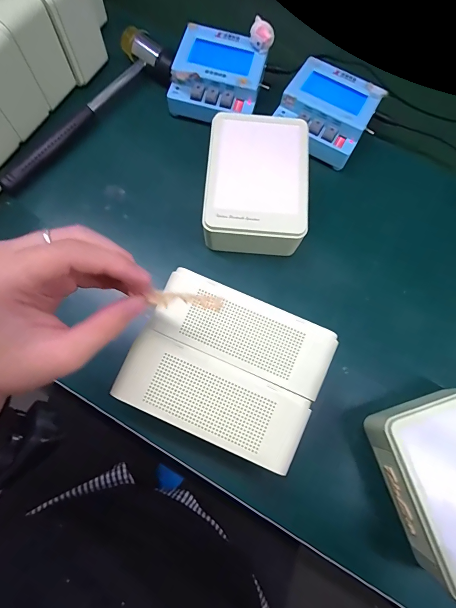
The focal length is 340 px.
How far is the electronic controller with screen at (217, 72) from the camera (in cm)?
41.2
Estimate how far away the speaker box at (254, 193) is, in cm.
37.4
